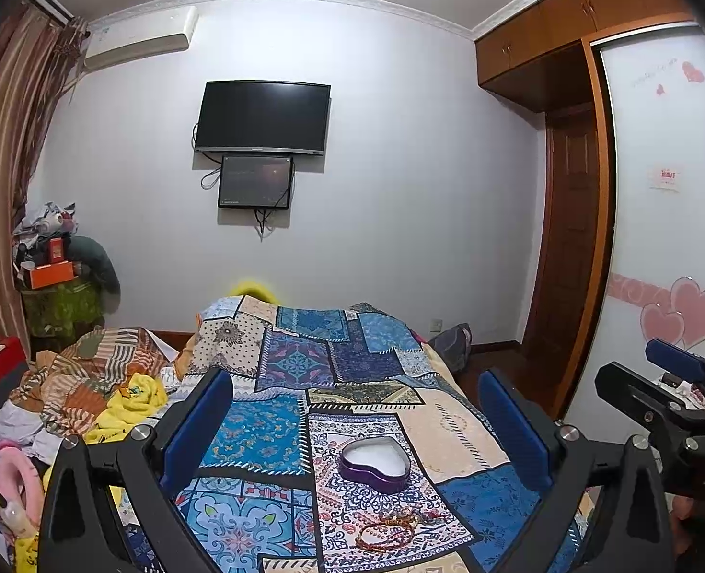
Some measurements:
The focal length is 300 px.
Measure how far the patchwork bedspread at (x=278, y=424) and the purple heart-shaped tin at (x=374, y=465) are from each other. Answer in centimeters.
The distance is about 20.4 cm.
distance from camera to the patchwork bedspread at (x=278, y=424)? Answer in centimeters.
Looks like 48.3 cm.
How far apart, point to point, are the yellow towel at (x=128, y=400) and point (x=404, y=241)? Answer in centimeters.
My estimate is 165.1 cm.
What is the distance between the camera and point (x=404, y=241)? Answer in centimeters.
The depth is 180.9 cm.
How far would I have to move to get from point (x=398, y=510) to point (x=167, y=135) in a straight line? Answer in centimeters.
Straight line: 193.8 cm.
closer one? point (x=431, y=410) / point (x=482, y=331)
It looks like point (x=431, y=410) is nearer.
